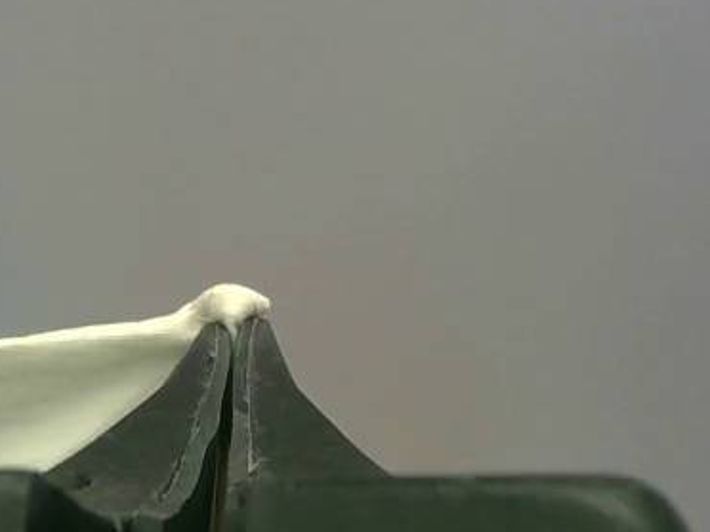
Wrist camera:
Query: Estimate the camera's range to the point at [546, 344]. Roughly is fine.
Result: Around 70 cm.
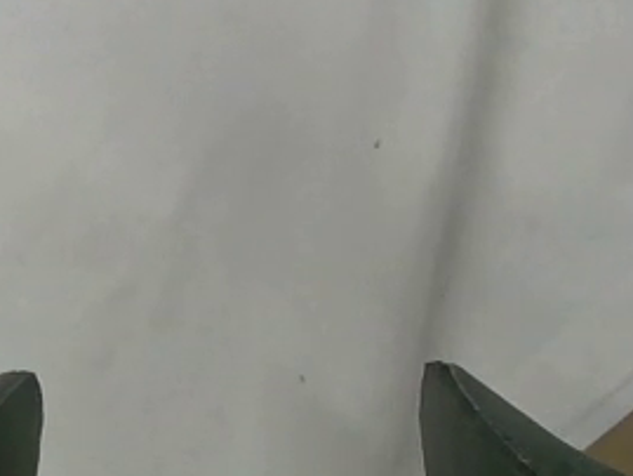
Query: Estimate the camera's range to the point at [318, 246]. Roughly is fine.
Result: Around 26 cm.
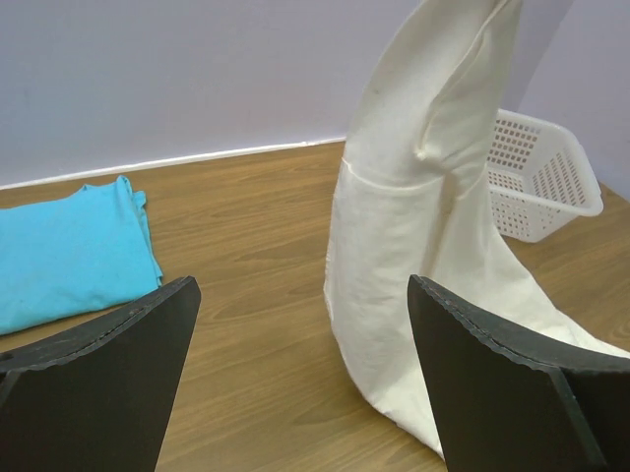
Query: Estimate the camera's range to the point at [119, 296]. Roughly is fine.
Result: Around 43 cm.
